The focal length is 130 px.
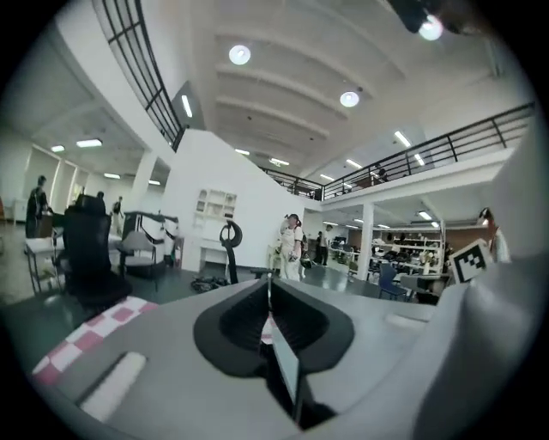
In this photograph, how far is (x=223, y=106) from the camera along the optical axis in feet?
15.991

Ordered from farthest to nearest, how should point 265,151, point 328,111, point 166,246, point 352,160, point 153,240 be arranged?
point 265,151 > point 352,160 > point 328,111 > point 166,246 > point 153,240

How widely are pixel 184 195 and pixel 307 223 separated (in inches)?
240.50

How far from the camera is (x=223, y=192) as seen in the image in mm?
3234

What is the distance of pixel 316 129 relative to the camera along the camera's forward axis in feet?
18.217

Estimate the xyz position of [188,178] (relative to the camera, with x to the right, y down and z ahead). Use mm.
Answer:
(-2263, -1103, 3085)

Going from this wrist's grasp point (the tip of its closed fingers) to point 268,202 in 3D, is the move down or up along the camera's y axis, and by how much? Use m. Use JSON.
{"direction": "up", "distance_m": 0.530}

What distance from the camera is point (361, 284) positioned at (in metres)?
2.939

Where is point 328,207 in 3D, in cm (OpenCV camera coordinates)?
(252.9, -51.3, 553.7)

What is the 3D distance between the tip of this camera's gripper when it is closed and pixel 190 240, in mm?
3116

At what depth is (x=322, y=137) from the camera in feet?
19.694

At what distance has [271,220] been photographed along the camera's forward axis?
12.101 ft

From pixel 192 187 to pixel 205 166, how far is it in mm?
706

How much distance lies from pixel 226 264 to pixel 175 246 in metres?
1.327

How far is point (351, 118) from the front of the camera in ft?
14.833

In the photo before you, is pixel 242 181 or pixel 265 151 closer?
pixel 242 181

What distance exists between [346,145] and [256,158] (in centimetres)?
604.1

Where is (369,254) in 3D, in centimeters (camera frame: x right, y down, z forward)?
(289.8, 106.7, 325.5)

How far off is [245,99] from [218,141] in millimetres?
3312

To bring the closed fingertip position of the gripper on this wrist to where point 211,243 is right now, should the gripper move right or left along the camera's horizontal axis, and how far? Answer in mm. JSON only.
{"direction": "left", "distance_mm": 1349}

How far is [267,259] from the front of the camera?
3.590 meters

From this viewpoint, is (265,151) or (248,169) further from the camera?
(265,151)

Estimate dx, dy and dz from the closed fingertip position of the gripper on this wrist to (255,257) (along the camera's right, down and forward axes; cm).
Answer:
(-46.4, 100.3, 335.2)

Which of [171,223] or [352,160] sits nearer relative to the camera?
[171,223]

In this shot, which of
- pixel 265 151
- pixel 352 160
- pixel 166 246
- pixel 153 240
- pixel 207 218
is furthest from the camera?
pixel 265 151

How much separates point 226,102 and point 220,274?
6862 mm

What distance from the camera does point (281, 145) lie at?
735.1 centimetres
